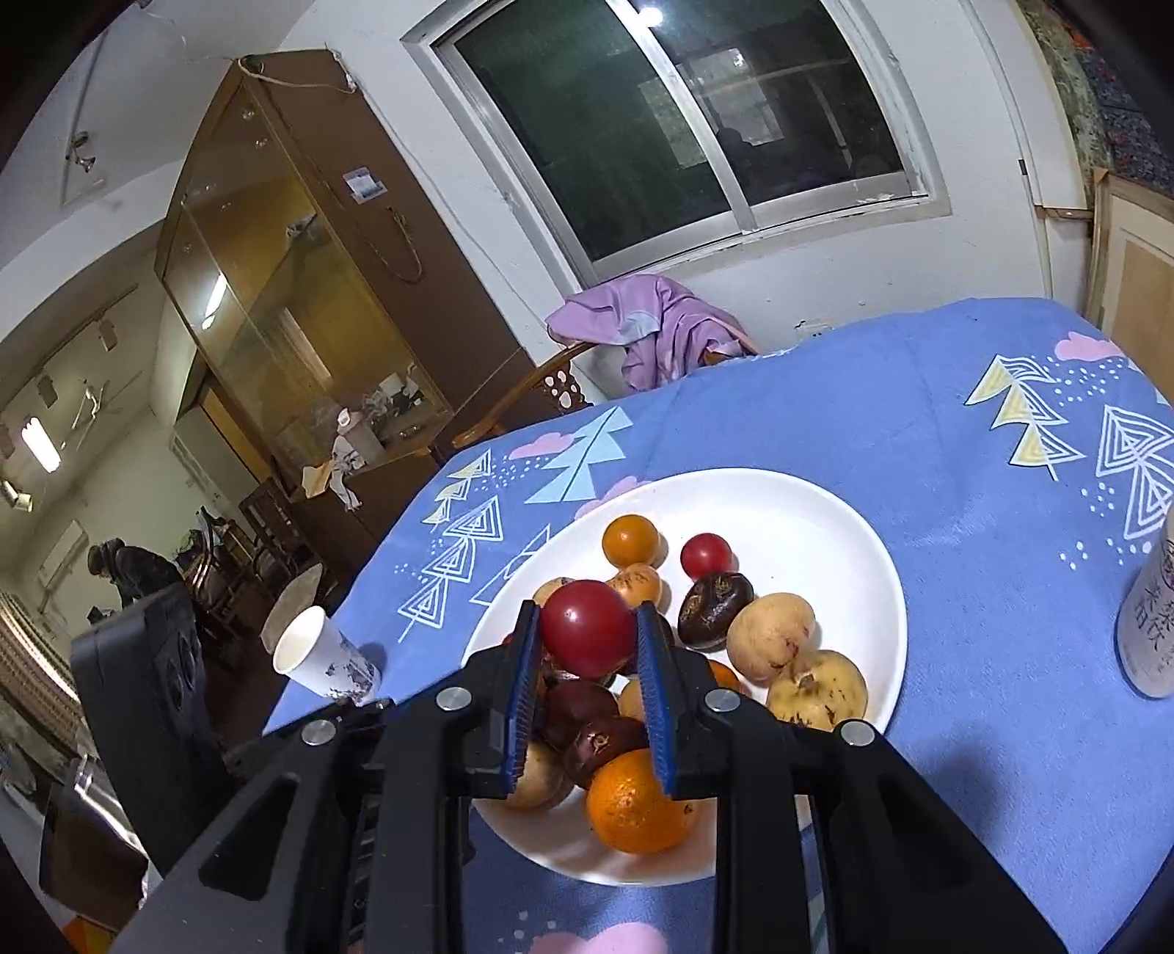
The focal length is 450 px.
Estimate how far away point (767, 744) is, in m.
0.066
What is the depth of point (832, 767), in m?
0.061
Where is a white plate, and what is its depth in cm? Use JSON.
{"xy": [797, 538], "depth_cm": 24.4}
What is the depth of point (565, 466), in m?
0.470
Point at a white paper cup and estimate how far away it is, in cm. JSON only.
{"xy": [312, 654], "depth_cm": 29.9}
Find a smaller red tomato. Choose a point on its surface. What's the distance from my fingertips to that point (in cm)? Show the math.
Where the fingertips would meet: at (594, 625), depth ≈ 12.9 cm
Smaller red tomato: at (706, 555), depth ≈ 25.2 cm
Ahead = object depth - fingertip depth = 25.2 - 12.9 = 12.3 cm
Right of the fingertips ≈ 6.6 cm
Down from the fingertips ≈ -0.5 cm
Straight-line distance = sqrt(ahead^2 + right^2 + down^2) = sqrt(12.3^2 + 6.6^2 + (-0.5)^2) = 14.0 cm
